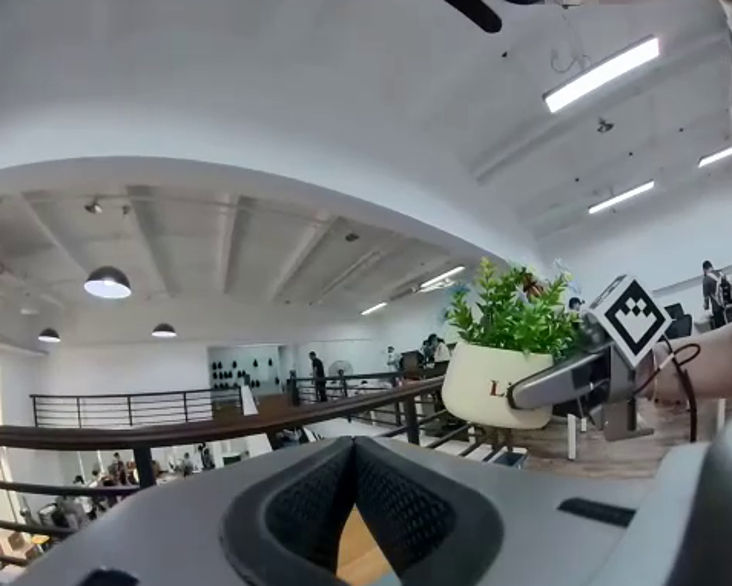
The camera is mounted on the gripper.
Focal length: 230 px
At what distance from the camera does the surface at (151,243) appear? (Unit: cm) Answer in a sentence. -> The camera sees the surface at (151,243) at a depth of 342.9cm.
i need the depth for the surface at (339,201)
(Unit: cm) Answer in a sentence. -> Relative to the camera, the surface at (339,201) sits at a depth of 146.9cm.
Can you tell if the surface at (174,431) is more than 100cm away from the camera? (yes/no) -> No
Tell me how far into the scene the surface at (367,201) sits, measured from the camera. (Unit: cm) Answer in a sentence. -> From the viewpoint of this photo, the surface at (367,201) is 152.5cm away.
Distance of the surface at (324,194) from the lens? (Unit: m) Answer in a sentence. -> The z-distance from the camera to the surface at (324,194) is 1.381m.
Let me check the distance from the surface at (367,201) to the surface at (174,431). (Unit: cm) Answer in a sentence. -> The distance of the surface at (367,201) from the surface at (174,431) is about 160.0cm.
